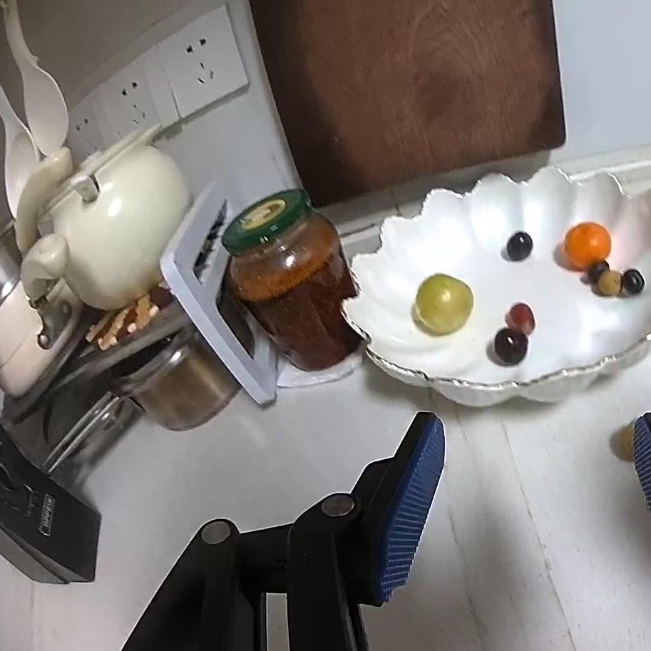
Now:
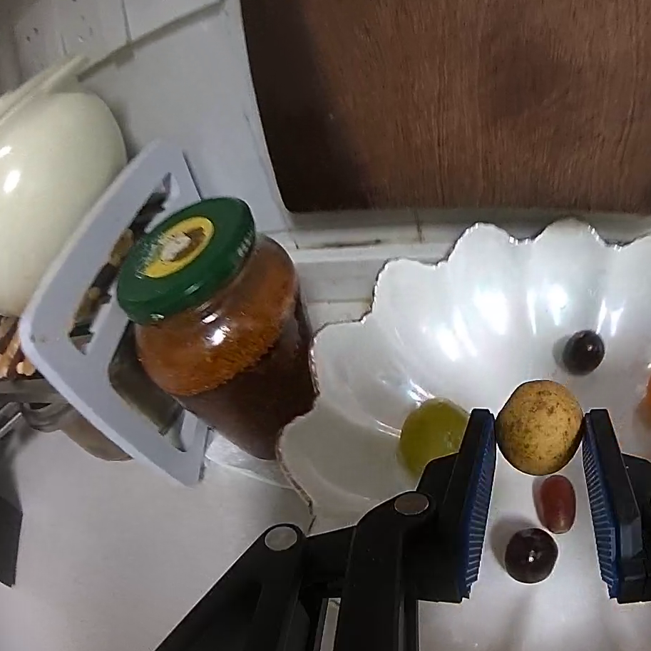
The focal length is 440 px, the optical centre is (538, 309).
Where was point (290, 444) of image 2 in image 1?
[353, 311]
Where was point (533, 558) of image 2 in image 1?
[512, 341]
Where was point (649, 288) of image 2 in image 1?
[552, 200]
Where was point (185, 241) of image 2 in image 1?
[267, 211]
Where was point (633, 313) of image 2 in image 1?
[545, 215]
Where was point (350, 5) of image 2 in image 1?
[337, 73]
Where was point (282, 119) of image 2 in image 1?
[304, 147]
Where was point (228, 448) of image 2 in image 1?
[293, 373]
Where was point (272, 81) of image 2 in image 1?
[296, 125]
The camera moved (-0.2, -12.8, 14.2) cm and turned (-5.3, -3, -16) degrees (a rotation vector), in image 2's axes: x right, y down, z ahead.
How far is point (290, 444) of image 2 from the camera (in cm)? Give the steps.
In image 1: (353, 311)
Lens distortion: too large to triangulate
Depth by eye ~ 17.4 cm
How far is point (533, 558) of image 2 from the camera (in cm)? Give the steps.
In image 1: (512, 341)
Lens distortion: too large to triangulate
Depth by eye ~ 18.5 cm
